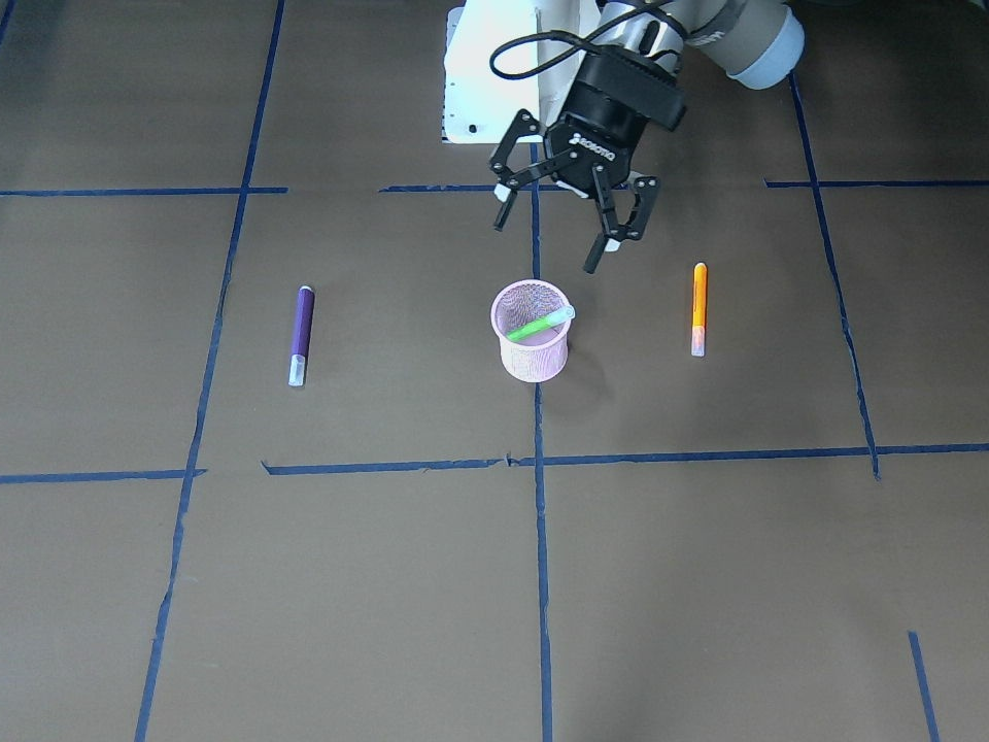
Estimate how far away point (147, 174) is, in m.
0.974
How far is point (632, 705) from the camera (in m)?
0.733
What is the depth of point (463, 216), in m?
0.969
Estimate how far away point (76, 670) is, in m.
0.725
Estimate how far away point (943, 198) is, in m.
1.019
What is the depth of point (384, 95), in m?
1.054
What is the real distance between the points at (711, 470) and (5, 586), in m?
0.775
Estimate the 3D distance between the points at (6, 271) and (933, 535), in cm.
118.1
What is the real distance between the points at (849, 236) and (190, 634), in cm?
94.1
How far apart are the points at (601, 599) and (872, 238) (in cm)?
61.4
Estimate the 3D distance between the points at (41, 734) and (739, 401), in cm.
81.3
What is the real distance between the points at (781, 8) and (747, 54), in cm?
5.1
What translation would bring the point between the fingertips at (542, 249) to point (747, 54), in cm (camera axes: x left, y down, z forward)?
-18.8, -18.0, 0.0
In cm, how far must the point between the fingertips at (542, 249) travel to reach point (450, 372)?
28.1
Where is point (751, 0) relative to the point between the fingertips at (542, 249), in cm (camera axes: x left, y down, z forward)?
-18.5, -21.2, -3.2
